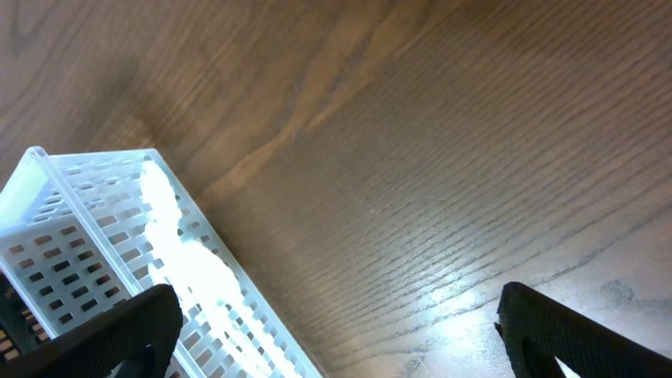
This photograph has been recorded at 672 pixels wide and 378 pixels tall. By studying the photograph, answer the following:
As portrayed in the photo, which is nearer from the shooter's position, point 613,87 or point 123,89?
point 613,87

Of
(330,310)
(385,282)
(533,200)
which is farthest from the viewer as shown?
(330,310)

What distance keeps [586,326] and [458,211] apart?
0.152 metres

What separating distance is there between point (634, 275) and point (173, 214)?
0.998ft

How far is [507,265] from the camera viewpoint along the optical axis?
213 mm

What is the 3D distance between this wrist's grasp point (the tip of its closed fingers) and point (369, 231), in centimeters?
14.8

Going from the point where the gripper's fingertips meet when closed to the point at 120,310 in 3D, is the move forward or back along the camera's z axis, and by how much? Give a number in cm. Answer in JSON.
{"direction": "back", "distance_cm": 2.0}

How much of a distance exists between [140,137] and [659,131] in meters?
0.355

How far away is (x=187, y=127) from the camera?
0.895 feet

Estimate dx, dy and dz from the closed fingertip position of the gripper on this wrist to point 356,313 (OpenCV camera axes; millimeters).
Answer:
(18, 62, 166)

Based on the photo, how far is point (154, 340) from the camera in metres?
0.084

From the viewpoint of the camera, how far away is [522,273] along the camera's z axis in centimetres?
21.1

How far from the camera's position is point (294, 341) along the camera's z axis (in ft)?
0.939

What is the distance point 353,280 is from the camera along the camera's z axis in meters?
0.255

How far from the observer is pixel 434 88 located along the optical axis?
203 mm

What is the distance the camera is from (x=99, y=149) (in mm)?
315

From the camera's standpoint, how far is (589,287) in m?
0.200

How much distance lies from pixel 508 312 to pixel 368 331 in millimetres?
189

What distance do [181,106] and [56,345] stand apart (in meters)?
0.240

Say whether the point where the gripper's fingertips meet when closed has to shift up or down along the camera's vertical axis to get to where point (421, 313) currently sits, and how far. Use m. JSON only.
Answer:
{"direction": "down", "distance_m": 0.055}

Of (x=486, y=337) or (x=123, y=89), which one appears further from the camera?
(x=123, y=89)

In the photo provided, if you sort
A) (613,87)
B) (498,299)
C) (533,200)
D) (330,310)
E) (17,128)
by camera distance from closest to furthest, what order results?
(613,87) < (533,200) < (498,299) < (330,310) < (17,128)

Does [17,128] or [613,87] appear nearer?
[613,87]

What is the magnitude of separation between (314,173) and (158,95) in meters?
0.148

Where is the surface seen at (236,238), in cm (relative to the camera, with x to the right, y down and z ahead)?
(-8.0, 4.3, 28.3)

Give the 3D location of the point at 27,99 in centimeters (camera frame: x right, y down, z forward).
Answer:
(-29.9, -8.7, 33.1)

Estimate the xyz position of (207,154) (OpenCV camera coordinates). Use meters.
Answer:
(-0.101, -0.026, 0.273)
